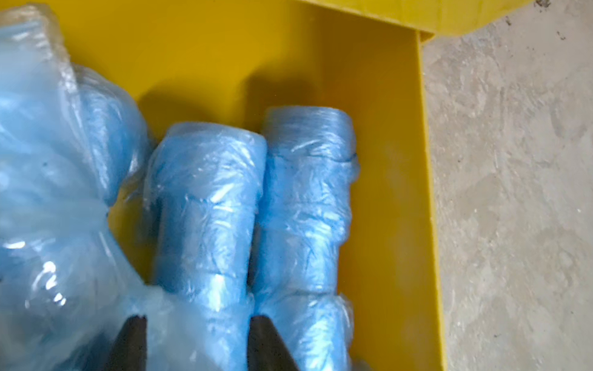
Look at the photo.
1. between pixel (458, 195) and pixel (51, 350) which is further from camera
1: pixel (458, 195) 2: pixel (51, 350)
1
2. Quick check: how far is pixel (492, 197) from pixel (386, 269)?
1: 37 centimetres 2: 13 centimetres 3: 22 centimetres
2
3. How far from pixel (362, 102) is pixel (194, 79)?
1: 7 centimetres 2: 3 centimetres 3: 15 centimetres
1
4. Along the optical axis, what's the offset from pixel (386, 269) to pixel (492, 197)?
1: 10 centimetres 2: 18 centimetres 3: 62 centimetres 4: 34 centimetres
1
5. What distance separates pixel (458, 195) from pixel (51, 350)?
1: 46 centimetres 2: 21 centimetres
2
6. Quick one: depth of pixel (362, 102)?
1: 17 centimetres 2: 36 centimetres 3: 73 centimetres
1
